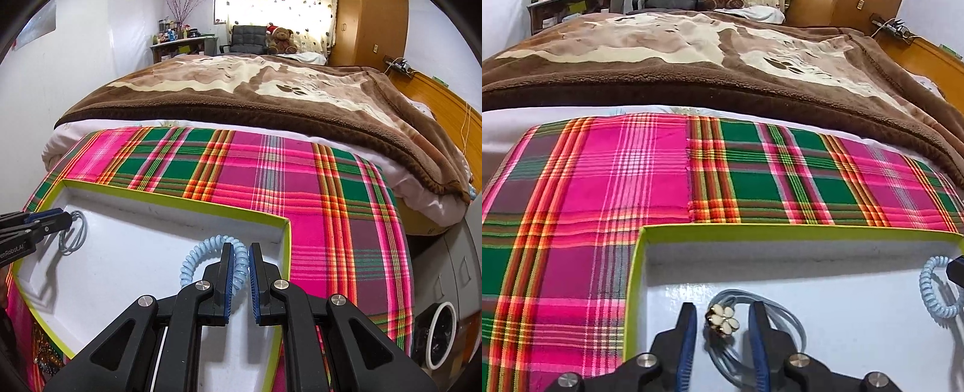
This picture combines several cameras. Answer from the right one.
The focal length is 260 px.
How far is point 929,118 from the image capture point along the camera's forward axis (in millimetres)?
688

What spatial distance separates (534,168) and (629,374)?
194 mm

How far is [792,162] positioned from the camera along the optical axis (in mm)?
237

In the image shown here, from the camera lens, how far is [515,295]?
0.109 metres

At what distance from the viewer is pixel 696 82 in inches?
14.38

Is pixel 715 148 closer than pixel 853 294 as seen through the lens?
No

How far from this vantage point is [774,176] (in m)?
0.218

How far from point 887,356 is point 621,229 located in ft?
0.618

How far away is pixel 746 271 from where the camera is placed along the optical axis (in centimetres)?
14.4

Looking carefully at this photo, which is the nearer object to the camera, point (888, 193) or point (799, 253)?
point (799, 253)

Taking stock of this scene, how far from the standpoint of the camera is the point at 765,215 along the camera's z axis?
0.185 metres

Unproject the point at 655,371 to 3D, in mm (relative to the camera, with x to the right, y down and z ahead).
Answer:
(-21, 53, 66)

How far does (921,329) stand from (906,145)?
419 millimetres

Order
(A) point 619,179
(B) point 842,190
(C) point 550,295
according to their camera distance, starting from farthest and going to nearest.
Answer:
(B) point 842,190
(A) point 619,179
(C) point 550,295

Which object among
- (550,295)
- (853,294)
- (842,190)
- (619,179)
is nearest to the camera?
(550,295)

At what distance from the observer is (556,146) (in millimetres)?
204

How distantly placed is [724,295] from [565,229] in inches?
4.34

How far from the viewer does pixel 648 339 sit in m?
0.111

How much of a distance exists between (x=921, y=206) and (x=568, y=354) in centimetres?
34.7

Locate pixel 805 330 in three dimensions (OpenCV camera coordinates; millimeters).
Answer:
(46, 72, 126)

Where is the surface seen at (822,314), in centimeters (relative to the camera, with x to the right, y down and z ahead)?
(5.8, 6.7, 13.4)

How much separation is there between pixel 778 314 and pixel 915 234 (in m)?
0.127
